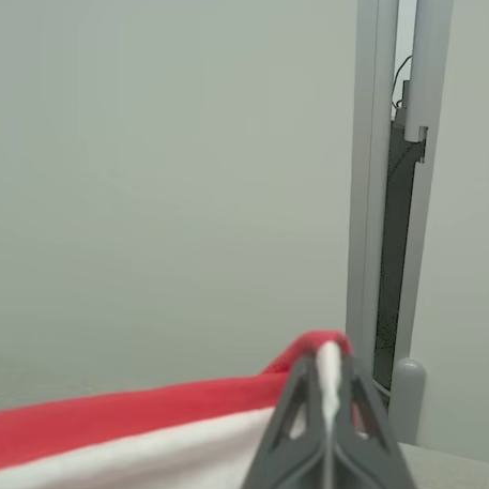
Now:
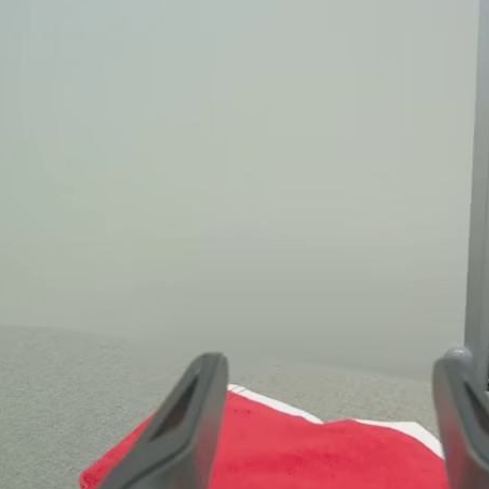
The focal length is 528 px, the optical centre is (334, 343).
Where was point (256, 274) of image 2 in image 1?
[114, 257]
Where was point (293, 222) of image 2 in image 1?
[153, 199]
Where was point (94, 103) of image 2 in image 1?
out of view
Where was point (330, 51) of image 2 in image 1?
out of view
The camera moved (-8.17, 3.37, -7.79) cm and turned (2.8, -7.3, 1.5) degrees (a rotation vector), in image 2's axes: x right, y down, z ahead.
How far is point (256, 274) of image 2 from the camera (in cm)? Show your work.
Same point in image 1: (114, 257)
Lens distortion: small
Corrected for the turn = (114, 257) rotated by (-2.8, 7.3, -1.5) degrees = (189, 291)
Shift in x = 189 - 256 = -67 px
Pixels from centre = 189 - 334 = -145 px
Depth = (focal length * move right - pixels from centre * move ahead) / shift = (528 * (-8.17) - (-145) * (-7.79)) / (-67) = (-4313.76 - 1129.55) / (-67) = -5443.31 / (-67) = 81.2 cm
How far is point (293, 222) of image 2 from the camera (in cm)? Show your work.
Same point in image 1: (153, 199)
Lens distortion: small
Corrected for the turn = (153, 199) rotated by (-2.8, 7.3, -1.5) degrees = (224, 235)
Shift in x = 224 - 293 = -69 px
Pixels from centre = 224 - 334 = -110 px
Depth = (focal length * move right - pixels from centre * move ahead) / shift = (528 * (-8.17) - (-110) * (-7.79)) / (-69) = (-4313.76 - 856.9) / (-69) = -5170.66 / (-69) = 74.9 cm
